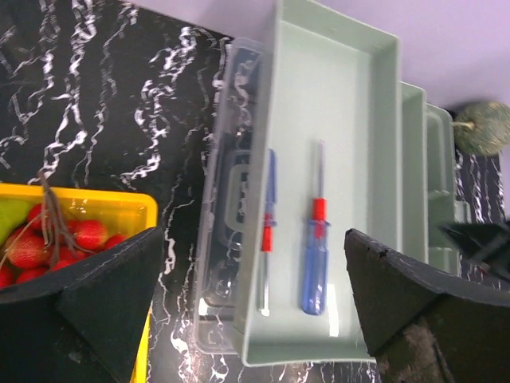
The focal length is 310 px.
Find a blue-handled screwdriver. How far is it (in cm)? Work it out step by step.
Pixel: (315, 263)
Opposite edges: (312, 314), (324, 161)
Size in the image = √((324 − 312)² + (314 − 161)²) = 153 px
Actual size ≈ 16.8 cm
Depth = focal length × actual size ÷ size in the image = 310 × 16.8 ÷ 153 = 34.0 cm
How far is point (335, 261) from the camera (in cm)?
34.5
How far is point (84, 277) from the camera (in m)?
0.084
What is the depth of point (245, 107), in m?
0.553
